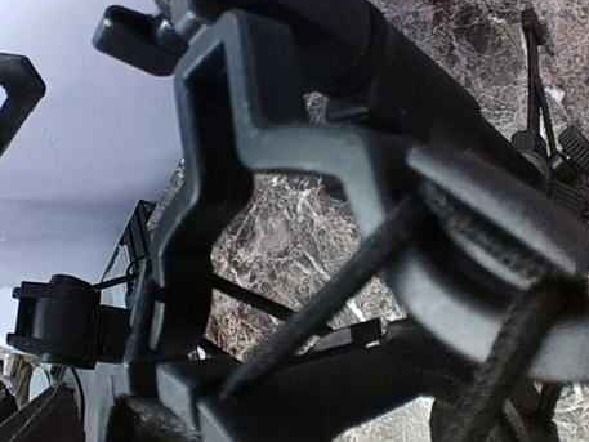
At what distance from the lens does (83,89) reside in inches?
18.12

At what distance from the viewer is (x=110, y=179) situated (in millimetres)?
549

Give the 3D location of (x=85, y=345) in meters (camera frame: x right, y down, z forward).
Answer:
(-0.194, 0.121, 0.373)

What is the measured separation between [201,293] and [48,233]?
1.851 feet

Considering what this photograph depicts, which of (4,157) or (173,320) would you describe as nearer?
(173,320)

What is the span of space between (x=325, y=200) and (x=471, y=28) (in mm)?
153

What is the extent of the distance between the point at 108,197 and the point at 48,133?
129 mm

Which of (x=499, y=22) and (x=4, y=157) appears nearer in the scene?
(x=499, y=22)

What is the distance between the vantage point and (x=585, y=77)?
0.602 feet

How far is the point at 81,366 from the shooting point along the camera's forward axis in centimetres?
37.0

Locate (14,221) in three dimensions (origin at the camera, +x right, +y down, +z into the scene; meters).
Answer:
(-0.385, 0.005, 0.525)

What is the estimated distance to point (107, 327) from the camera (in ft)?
1.32

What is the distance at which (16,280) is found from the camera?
1.943 ft

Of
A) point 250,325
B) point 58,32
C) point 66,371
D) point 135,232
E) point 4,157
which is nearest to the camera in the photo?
point 250,325

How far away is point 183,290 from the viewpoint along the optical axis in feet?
0.33

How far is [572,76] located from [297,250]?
0.714 feet

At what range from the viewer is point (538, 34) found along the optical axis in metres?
0.20

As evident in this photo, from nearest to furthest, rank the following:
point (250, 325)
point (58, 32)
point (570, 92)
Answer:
point (570, 92)
point (250, 325)
point (58, 32)

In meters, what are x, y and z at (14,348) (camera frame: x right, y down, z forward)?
(-0.262, 0.127, 0.350)

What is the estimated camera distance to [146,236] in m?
0.55

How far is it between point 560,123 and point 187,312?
0.20 meters

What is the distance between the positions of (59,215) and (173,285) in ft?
1.78

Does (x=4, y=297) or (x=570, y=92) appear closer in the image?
(x=570, y=92)
